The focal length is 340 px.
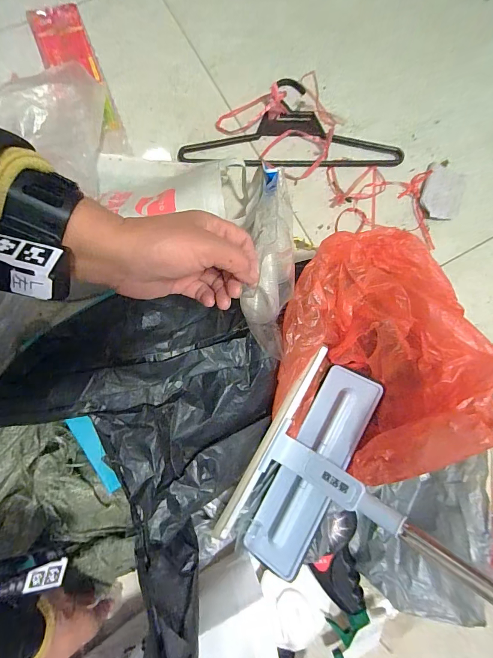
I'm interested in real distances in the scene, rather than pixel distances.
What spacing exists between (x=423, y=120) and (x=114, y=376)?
732mm

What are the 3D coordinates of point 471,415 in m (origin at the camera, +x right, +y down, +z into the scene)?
(0.236, 0.090, 0.355)

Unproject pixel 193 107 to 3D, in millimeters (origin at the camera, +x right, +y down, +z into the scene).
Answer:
(-103, -430, 660)

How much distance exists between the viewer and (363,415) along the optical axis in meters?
0.480

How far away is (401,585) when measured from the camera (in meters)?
0.484

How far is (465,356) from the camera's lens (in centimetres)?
40.6

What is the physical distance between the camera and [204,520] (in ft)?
1.546

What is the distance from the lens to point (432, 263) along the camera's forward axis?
42.1 cm

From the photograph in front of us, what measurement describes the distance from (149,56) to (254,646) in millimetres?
1004

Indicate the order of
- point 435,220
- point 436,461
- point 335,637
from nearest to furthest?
point 436,461
point 335,637
point 435,220

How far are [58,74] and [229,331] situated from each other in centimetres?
51.3

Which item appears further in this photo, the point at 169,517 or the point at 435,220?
the point at 435,220

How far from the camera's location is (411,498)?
0.528m

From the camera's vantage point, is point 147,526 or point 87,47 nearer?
point 147,526

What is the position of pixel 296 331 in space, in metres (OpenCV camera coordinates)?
(0.063, 0.003, 0.425)

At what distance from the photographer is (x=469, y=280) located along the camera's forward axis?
614 mm

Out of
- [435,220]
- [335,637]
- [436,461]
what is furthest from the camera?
[435,220]

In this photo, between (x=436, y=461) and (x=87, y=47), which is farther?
(x=87, y=47)

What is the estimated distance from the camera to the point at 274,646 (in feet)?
1.498

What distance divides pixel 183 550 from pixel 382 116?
2.624ft

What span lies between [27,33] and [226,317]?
2.408 ft

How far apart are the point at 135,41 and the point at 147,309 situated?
2.071 ft

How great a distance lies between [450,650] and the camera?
518mm
